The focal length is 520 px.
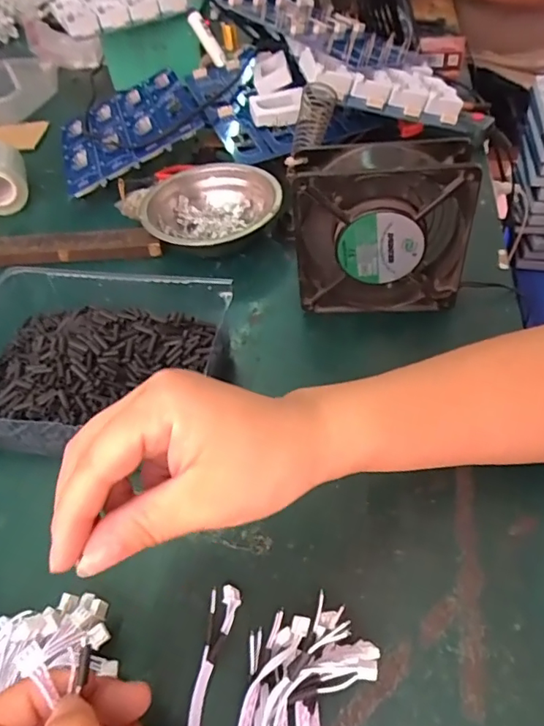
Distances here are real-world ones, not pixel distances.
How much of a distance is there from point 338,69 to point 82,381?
0.388m

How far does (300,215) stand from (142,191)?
0.224 m

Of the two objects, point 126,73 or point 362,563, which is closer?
point 362,563

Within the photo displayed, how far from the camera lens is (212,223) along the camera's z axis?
504mm

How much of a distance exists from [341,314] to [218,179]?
0.210 metres

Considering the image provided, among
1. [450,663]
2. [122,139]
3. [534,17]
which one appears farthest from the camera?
[534,17]

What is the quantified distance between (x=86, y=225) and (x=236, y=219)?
181 mm

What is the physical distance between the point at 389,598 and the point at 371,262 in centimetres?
22.3

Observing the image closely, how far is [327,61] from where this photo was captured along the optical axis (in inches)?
20.30

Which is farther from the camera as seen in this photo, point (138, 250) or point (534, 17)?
point (534, 17)

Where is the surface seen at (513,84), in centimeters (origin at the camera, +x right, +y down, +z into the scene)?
(50.4, -58.0, 108.0)

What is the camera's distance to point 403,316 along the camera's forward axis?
0.409 m

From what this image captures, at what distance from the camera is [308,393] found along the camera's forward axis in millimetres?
254

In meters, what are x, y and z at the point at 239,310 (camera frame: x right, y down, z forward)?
(-0.027, -0.044, 0.434)

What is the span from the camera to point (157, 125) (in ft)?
1.901

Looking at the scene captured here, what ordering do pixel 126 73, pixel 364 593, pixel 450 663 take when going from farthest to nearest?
pixel 126 73 > pixel 364 593 > pixel 450 663

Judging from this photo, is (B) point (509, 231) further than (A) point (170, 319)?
Yes

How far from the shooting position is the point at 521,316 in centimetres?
40.0

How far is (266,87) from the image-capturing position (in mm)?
567

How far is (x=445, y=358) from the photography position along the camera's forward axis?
293mm

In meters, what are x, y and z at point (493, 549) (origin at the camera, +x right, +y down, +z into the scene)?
(0.119, 0.100, 0.278)

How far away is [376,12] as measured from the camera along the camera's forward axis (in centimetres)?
66.6
